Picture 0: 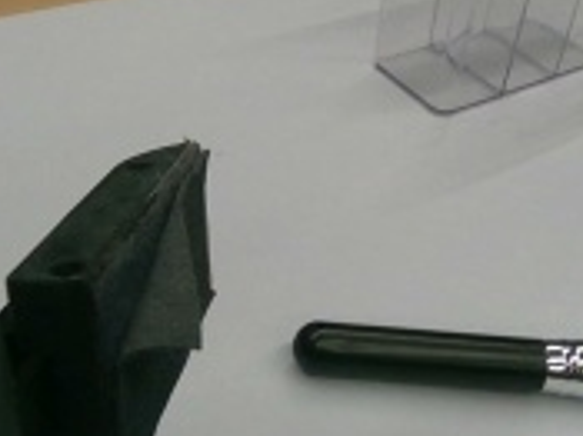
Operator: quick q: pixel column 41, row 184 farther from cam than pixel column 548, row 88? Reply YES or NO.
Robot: NO
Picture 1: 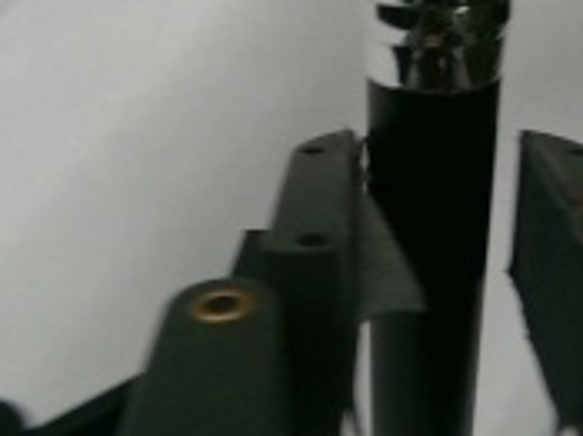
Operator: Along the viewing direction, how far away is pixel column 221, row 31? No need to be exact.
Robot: about 23 centimeters
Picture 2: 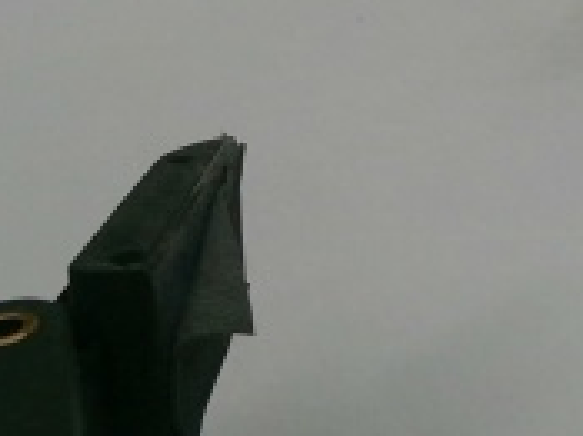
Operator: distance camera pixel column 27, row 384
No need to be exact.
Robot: about 7 centimeters
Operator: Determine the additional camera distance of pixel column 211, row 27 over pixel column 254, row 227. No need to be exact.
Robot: about 7 centimeters
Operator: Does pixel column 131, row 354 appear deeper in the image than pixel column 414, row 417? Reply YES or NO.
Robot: NO
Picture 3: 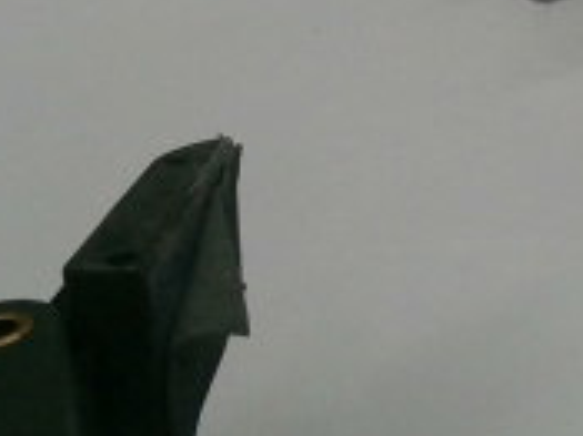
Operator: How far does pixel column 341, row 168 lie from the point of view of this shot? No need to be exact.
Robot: about 25 centimeters
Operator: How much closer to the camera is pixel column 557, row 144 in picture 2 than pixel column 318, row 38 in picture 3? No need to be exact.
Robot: 5 centimeters
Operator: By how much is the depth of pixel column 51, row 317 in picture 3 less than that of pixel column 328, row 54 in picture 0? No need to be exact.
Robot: 32 centimeters
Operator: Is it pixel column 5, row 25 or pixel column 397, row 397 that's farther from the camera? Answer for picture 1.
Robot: pixel column 5, row 25
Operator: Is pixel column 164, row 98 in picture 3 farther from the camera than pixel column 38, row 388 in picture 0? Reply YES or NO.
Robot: YES
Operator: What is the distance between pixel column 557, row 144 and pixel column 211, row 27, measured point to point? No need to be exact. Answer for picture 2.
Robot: about 14 centimeters
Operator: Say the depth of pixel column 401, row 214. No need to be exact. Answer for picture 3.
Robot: about 24 centimeters
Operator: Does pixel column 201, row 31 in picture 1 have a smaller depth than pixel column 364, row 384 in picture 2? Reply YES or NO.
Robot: NO
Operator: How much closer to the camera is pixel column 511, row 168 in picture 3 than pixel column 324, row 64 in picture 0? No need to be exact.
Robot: 13 centimeters
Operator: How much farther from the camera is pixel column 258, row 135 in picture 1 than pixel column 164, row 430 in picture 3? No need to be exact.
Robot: 13 centimeters
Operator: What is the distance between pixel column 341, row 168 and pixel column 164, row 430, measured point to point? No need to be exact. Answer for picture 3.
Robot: about 18 centimeters
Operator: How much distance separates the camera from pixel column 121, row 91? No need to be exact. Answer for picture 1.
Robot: about 22 centimeters
